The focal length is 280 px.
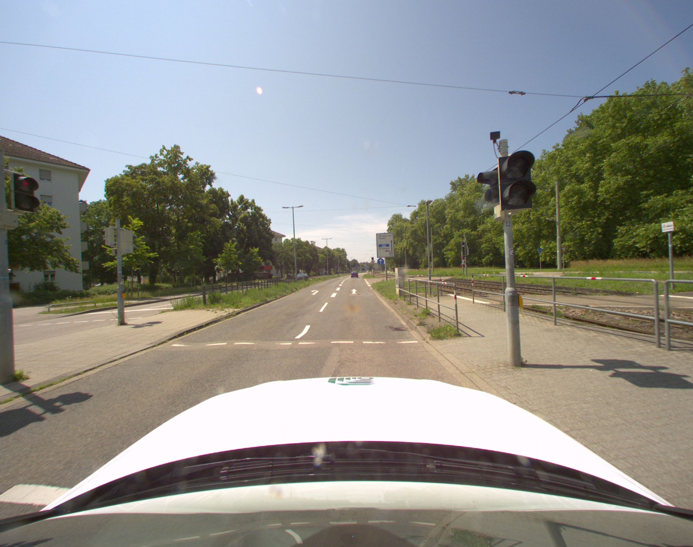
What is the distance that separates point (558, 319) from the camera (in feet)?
20.9

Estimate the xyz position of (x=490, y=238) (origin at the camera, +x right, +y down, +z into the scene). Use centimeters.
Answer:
(3314, -795, 6483)

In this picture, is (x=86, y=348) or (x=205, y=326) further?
(x=205, y=326)

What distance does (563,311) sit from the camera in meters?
8.05

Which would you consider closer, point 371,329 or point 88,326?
point 371,329

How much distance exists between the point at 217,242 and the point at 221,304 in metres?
33.6

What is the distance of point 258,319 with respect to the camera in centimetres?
931

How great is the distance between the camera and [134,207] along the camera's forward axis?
26098 millimetres

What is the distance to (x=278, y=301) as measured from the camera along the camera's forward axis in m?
14.8

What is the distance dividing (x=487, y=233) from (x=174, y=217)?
6583cm

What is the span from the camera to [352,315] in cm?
971

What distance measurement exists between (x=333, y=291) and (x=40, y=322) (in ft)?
49.9

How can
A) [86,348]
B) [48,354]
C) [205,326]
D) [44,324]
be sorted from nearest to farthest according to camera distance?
[48,354] < [86,348] < [205,326] < [44,324]

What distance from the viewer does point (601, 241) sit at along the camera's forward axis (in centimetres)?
3529

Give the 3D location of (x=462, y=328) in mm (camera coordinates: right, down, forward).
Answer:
(2685, 1251, 6495)

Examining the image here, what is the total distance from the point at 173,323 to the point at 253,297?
5528 mm

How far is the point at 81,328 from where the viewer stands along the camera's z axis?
8.90 m

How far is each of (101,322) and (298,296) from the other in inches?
364

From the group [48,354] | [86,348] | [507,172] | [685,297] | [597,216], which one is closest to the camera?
[507,172]

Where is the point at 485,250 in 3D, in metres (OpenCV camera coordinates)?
(32.92, -5.33, 66.37)

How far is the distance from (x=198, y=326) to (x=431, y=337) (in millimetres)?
6242

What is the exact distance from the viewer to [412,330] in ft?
23.3

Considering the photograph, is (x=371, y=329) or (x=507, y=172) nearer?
(x=507, y=172)
